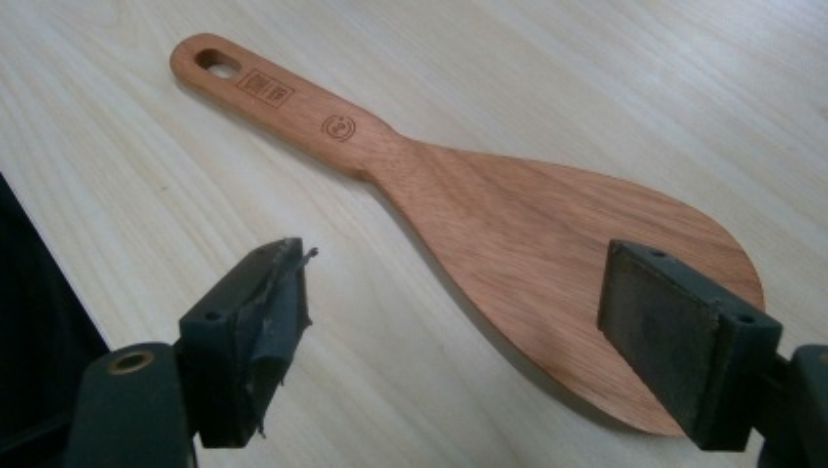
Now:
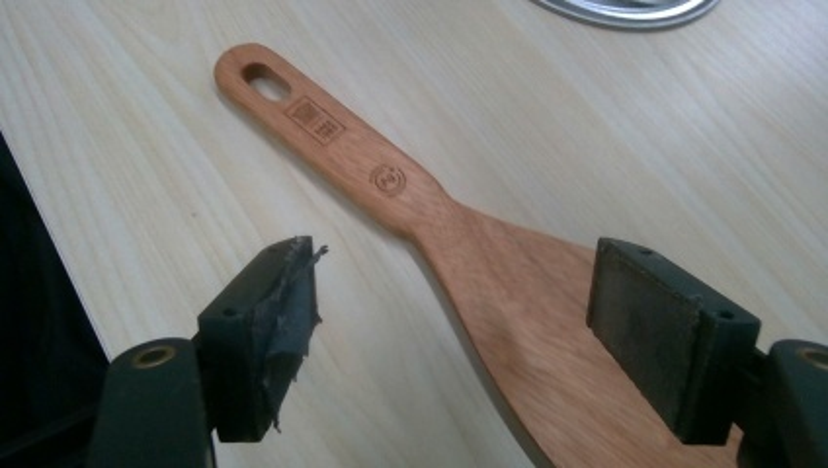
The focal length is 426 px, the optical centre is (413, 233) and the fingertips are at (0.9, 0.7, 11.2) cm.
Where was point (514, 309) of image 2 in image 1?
[474, 224]
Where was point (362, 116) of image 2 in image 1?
[308, 78]
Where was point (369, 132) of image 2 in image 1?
[316, 90]
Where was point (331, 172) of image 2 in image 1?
[284, 129]
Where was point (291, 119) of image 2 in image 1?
[244, 90]
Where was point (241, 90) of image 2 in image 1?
[195, 74]
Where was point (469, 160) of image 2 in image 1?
[416, 103]
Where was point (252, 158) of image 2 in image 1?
[213, 133]
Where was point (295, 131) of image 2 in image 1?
[248, 100]
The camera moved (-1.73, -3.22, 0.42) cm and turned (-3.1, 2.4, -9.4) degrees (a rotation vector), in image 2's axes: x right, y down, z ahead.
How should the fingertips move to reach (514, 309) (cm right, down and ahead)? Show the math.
In image 1: (474, 224)
Lens distortion: small
Without the rotation = (474, 224) rotated by (3.1, -2.4, 9.4) degrees = (459, 210)
Disparity in y = 210 − 309 = -99 px
Pixels from centre = 210 − 233 = -23 px
Depth = (focal length × move down − pixels from centre × move ahead) ÷ disparity = (426 × (-3.22) − (-23) × 0.42) ÷ (-99) = (-1371.72 − (-9.66)) ÷ (-99) = -1362.06 ÷ (-99) = 13.8 cm
Right of the camera = (x − centre x) × depth ÷ focal length = (514 − 413) × 13.8 ÷ 426 = 3.3 cm
Down from the camera = (y − centre y) × depth ÷ focal length = (309 − 233) × 13.8 ÷ 426 = 2.5 cm
Offset = (right, down, depth) − fingertips = (3.3, 2.5, 13.8) − (0.9, 0.7, 11.2) = (2.4, 1.8, 2.6) cm
If I closed now, would that point be between the fingertips? no
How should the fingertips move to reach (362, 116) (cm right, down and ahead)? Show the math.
In image 1: (308, 78)
Lens distortion: small
Without the rotation = (308, 78) rotated by (3.1, -2.4, 9.4) degrees = (316, 32)
Disparity in y = 32 − 116 = -84 px
Pixels from centre = 32 − 233 = -201 px
Depth = (focal length × move down − pixels from centre × move ahead) ÷ disparity = (426 × (-3.22) − (-201) × 0.42) ÷ (-84) = (-1371.72 − (-84.42)) ÷ (-84) = -1287.3 ÷ (-84) = 15.3 cm
Right of the camera = (x − centre x) × depth ÷ focal length = (362 − 413) × 15.3 ÷ 426 = -1.8 cm
Down from the camera = (y − centre y) × depth ÷ focal length = (116 − 233) × 15.3 ÷ 426 = -4.2 cm
Offset = (right, down, depth) − fingertips = (-1.8, -4.2, 15.3) − (0.9, 0.7, 11.2) = (-2.7, -4.9, 4.1) cm
If I closed now, would that point be between the fingertips? no
